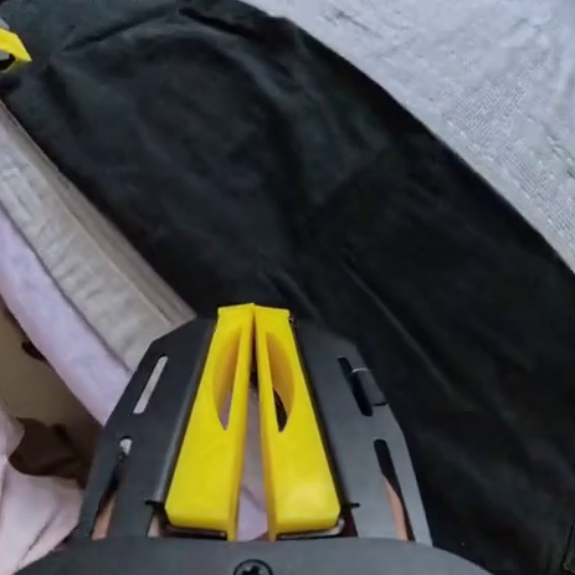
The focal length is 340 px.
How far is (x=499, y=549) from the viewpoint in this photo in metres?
0.208

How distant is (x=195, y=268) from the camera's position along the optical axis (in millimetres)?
250

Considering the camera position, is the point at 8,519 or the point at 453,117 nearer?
the point at 8,519

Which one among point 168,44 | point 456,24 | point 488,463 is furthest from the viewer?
point 456,24

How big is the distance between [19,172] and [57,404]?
2.135 feet

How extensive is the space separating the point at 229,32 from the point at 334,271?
28.0 cm

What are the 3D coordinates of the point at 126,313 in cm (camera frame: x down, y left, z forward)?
(1.9, 12.3, 24.5)

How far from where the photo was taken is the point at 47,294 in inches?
9.49

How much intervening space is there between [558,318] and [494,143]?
0.215 metres

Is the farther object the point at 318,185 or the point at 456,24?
the point at 456,24

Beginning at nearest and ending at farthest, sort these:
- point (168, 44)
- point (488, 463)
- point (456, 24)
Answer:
1. point (488, 463)
2. point (168, 44)
3. point (456, 24)

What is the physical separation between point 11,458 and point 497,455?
20.42 inches

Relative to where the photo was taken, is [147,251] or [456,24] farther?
[456,24]

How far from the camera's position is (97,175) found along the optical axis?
259 mm

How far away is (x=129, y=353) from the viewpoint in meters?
0.239

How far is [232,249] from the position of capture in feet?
0.829

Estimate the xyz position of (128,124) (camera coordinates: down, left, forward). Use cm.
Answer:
(-14.8, 14.0, 27.3)

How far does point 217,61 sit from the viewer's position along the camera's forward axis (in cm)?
29.8

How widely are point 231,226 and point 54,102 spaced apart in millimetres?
239

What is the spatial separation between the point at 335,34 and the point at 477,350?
381 millimetres

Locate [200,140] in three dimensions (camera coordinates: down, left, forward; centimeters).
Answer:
(-12.5, 7.2, 27.4)

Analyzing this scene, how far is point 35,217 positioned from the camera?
0.250 metres

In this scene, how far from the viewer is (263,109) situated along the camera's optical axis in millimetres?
286
